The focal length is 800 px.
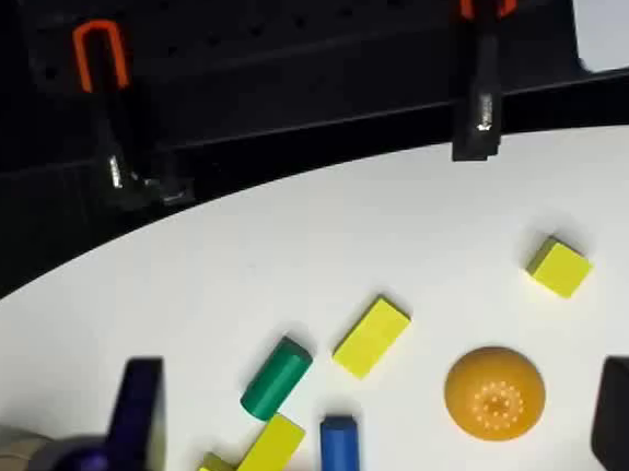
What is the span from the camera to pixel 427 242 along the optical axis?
0.602 m

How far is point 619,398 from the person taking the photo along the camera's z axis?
6.12 inches

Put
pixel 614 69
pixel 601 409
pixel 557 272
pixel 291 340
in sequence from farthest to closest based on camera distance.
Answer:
1. pixel 291 340
2. pixel 557 272
3. pixel 614 69
4. pixel 601 409

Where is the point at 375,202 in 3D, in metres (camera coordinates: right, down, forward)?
(0.044, -0.023, 0.603)

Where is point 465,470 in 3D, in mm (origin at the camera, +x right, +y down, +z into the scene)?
(114, 180, 615)

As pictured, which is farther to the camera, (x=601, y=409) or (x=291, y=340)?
(x=291, y=340)

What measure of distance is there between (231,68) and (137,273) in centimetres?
19.1

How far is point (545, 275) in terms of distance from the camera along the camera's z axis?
57.9 centimetres

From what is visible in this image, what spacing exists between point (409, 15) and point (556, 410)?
0.303m

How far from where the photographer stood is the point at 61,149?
0.551m

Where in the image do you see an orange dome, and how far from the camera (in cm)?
[494, 393], 59.4 cm

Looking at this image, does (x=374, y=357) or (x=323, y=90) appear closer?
(x=323, y=90)

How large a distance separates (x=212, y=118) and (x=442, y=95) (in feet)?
0.485

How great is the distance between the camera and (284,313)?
619mm

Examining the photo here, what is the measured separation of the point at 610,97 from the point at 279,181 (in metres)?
0.235

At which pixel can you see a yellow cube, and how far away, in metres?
(560, 268), 0.578 metres

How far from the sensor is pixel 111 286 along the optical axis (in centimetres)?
63.4

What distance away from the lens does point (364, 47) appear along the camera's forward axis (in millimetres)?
522

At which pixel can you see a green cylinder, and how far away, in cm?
(276,379), 60.6 cm

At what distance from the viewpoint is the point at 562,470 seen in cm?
60.7
